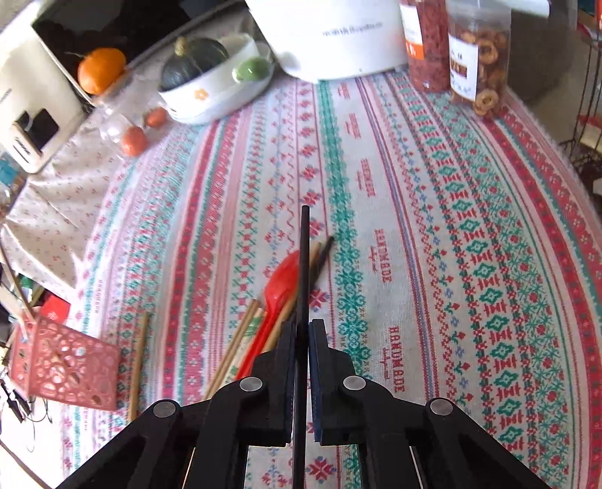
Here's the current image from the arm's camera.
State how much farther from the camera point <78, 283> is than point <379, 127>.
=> 0.052 meters.
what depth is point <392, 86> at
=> 0.267 meters.
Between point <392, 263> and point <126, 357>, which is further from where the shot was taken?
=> Point <126, 357>.
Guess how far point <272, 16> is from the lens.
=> 0.227 meters.
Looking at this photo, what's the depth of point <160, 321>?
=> 0.221 meters.
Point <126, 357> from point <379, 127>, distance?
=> 0.333 meters.
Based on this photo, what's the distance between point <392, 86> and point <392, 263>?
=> 0.222 meters.
